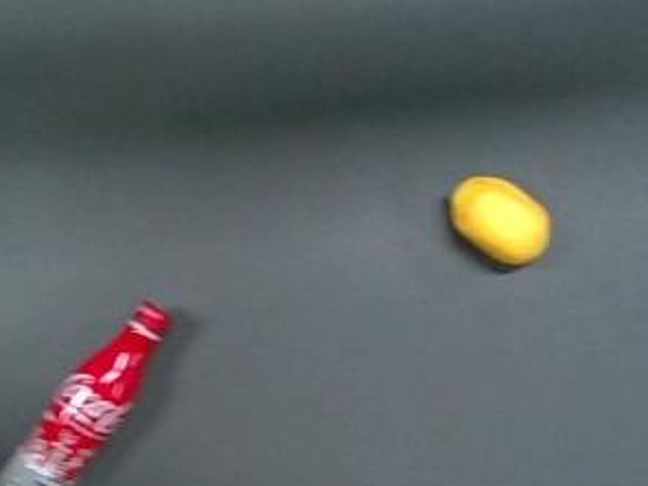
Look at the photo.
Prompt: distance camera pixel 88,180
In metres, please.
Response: I'd say 0.706 metres.

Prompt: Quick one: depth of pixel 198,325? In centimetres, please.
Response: That's 69.2 centimetres.

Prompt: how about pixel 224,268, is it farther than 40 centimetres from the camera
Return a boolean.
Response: True

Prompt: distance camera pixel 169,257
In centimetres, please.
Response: Close to 69.9 centimetres.

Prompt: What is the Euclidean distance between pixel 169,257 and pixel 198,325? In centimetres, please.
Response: ~6.1 centimetres

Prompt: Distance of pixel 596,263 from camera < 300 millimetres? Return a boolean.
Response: False

